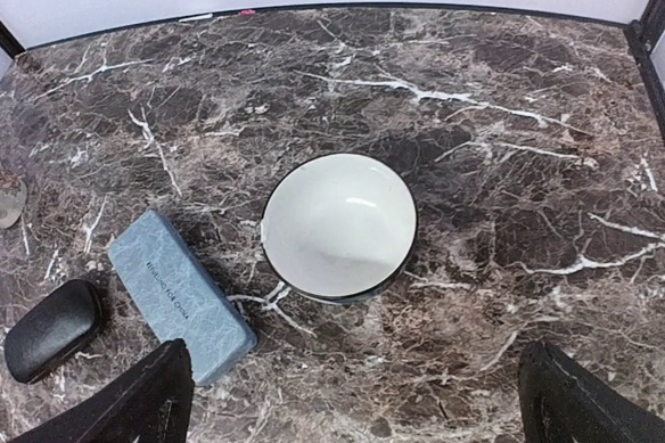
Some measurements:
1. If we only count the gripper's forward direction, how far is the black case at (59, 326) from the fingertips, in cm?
12.9 cm
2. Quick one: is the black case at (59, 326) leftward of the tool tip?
yes
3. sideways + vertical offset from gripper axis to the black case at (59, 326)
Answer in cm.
left by 28.7 cm / down by 17.2 cm
